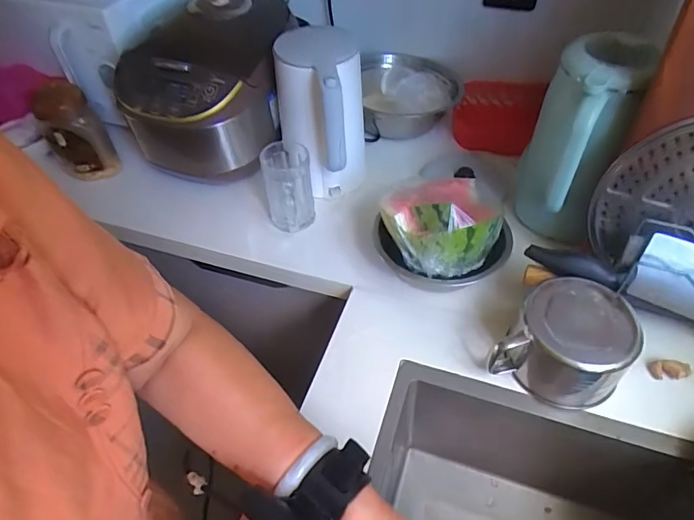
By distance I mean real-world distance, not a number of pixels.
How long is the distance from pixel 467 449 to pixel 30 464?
0.60m

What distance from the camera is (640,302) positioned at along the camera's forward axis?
604mm

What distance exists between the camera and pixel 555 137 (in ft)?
2.13

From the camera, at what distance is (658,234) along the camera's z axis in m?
0.58

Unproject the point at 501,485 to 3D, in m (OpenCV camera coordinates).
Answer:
(0.226, 0.331, 0.699)

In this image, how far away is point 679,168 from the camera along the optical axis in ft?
1.82

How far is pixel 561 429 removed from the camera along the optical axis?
1.884 ft

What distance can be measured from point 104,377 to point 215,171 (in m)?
0.59

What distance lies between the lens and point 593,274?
1.992ft

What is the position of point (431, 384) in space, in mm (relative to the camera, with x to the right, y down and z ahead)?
(108, 159, 608)

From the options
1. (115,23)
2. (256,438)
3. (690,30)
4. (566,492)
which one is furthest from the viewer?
(115,23)

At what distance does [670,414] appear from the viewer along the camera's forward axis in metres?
0.56

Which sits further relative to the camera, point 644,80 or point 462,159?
point 462,159

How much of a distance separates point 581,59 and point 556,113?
0.08m

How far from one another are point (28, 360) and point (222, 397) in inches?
5.25

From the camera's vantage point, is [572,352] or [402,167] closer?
[572,352]

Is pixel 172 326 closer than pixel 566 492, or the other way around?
pixel 172 326

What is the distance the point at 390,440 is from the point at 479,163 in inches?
23.05

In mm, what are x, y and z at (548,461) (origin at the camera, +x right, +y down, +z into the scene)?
(274, 274, 649)

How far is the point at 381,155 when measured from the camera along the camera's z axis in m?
0.99

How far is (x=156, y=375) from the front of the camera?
0.36 metres

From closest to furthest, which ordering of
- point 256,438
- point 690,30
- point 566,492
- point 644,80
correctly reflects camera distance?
point 256,438
point 690,30
point 644,80
point 566,492

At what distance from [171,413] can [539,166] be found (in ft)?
1.87
